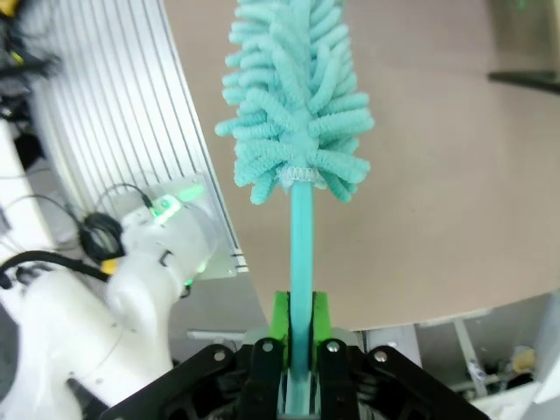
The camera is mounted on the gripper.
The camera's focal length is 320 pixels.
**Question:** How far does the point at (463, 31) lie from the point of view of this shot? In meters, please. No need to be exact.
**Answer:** About 0.29 meters.

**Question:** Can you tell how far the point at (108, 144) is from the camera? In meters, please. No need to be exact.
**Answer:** I'd estimate 0.59 meters.

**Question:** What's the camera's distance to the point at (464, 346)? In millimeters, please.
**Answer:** That's 1331 millimeters.

